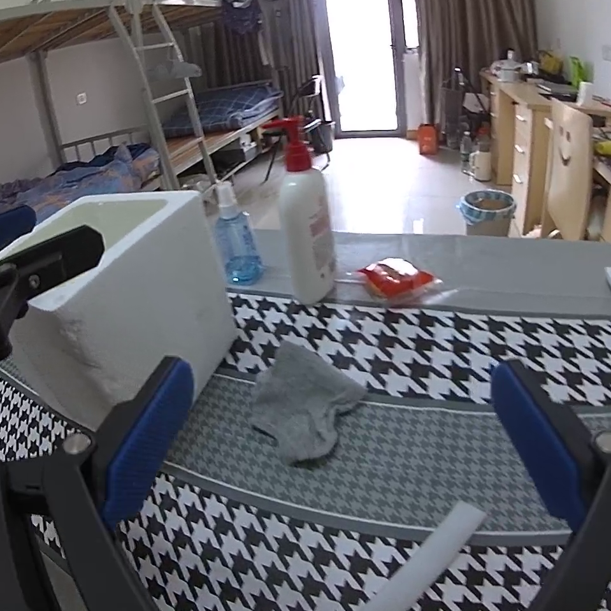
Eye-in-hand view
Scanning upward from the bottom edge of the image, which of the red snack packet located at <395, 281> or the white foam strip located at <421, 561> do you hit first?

the white foam strip

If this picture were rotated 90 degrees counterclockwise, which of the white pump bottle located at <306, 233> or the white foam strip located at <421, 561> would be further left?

the white pump bottle

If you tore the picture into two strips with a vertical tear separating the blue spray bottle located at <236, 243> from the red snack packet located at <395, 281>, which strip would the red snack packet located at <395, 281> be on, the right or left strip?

right

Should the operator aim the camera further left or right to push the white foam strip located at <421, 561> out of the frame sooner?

left

